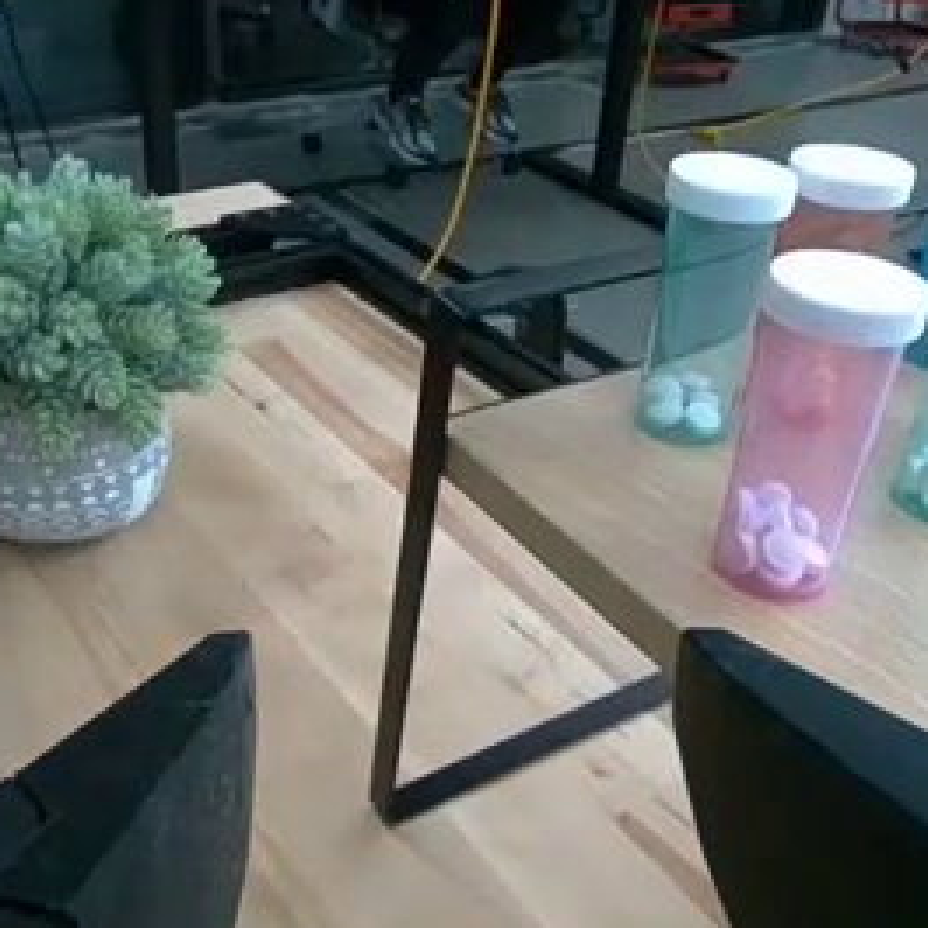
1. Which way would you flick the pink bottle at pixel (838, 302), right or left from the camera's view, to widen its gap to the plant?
right
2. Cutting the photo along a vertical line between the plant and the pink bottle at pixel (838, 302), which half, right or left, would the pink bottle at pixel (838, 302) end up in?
right
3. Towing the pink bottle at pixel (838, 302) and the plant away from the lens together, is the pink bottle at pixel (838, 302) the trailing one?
yes
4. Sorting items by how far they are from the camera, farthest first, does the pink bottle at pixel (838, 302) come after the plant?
yes
